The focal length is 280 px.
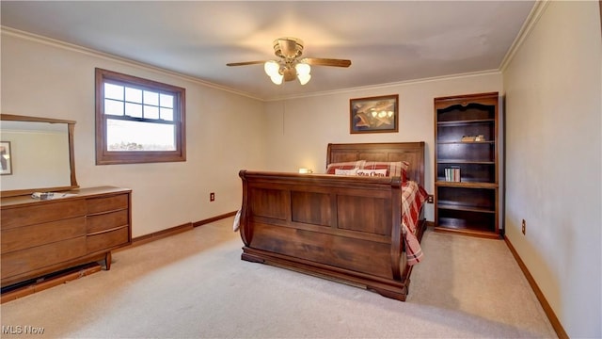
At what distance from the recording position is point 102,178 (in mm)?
3127

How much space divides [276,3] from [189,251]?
2.69m

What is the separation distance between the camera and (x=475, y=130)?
4023 mm

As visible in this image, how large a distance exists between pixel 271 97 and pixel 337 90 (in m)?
1.39

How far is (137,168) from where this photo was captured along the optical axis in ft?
11.4

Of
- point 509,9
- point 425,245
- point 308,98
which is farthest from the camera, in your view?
point 308,98

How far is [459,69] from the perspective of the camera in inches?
144

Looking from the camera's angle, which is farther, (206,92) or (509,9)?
(206,92)

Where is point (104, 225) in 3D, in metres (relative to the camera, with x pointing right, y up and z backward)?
(-1.85, -0.53, -2.62)

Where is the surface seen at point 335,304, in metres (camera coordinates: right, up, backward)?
(0.26, -1.02, -2.09)

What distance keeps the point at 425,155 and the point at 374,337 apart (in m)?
3.12

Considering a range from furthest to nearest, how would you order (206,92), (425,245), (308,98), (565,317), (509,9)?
(308,98) > (206,92) > (425,245) > (509,9) > (565,317)

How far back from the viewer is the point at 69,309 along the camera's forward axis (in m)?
2.02

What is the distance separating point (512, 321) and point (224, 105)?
14.6ft

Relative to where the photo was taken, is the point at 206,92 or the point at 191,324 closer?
the point at 191,324

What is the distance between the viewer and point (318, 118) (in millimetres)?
5090

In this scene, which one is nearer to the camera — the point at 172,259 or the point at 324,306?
the point at 324,306

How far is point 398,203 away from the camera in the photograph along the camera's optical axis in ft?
6.90

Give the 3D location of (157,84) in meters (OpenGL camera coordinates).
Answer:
(-1.88, 1.12, -3.64)

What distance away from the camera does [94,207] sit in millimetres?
2547

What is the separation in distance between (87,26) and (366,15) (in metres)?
2.38

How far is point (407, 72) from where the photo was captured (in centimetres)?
380

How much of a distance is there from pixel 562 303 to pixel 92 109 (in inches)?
171
